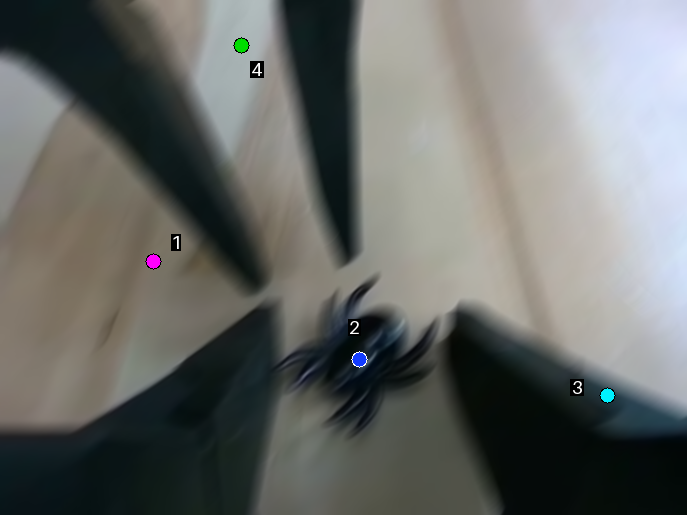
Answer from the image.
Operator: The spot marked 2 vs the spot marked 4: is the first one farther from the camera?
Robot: Nope
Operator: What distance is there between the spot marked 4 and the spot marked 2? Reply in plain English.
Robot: Around 11.4 cm, point to point.
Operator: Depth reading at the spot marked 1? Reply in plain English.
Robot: About 10.6 cm.
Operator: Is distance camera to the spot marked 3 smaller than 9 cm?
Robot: Yep
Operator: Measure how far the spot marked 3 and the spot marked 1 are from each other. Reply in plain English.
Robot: That's roughly 9.3 cm.
